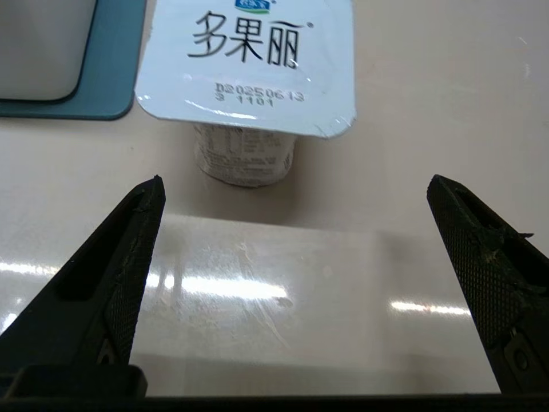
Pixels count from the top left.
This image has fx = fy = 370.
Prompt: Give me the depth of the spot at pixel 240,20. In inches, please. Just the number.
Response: 4.9

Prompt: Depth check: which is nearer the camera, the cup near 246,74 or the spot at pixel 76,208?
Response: cup near 246,74

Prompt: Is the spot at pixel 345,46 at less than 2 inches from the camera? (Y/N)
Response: N

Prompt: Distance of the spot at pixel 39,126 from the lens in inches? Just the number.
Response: 6.5

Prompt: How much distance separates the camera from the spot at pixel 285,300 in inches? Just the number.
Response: 5.9

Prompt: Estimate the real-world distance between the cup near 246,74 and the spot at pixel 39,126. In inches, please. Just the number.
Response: 4.3

